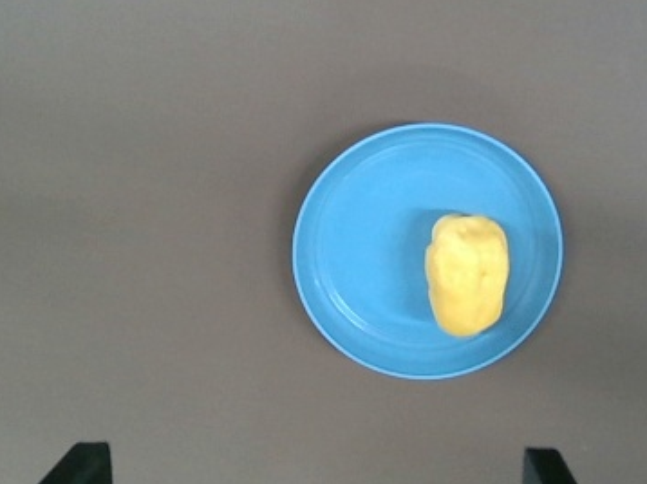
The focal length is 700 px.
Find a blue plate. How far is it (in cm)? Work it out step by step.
Pixel: (371, 210)
Edges: (293, 251), (562, 251)
Apparent span = 562 - 293 = 269 px
Real span ~ 19.9 cm
Distance from the camera = focal length * real span / apparent span = 700 * 19.9 / 269 = 51.8 cm
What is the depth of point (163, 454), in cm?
58.3
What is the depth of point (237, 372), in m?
0.56
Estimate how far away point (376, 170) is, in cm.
51.3
